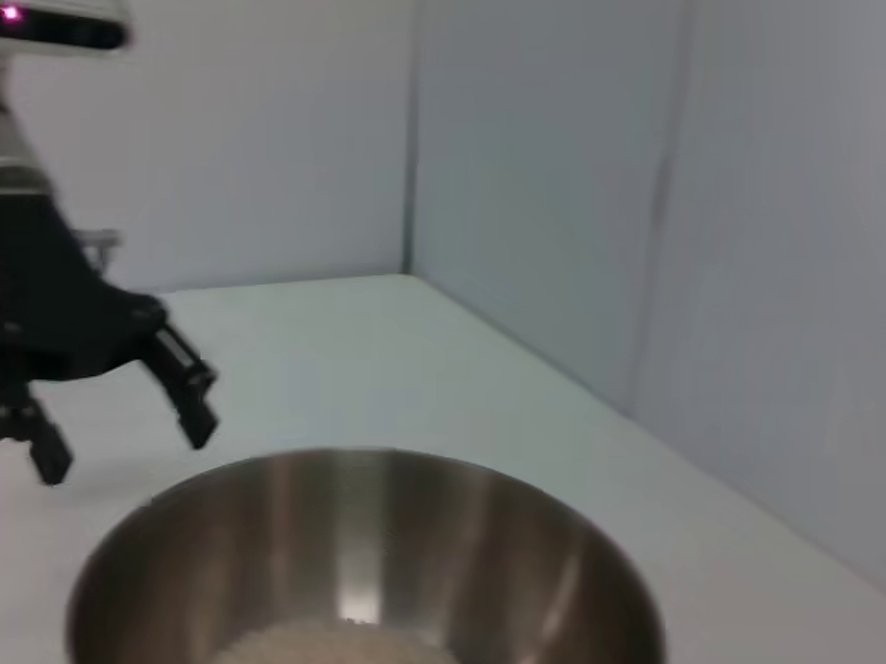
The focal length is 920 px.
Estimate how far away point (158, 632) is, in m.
0.410
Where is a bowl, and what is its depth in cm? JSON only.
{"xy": [368, 556], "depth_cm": 47.2}
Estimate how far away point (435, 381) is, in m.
0.765
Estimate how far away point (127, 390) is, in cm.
71.1
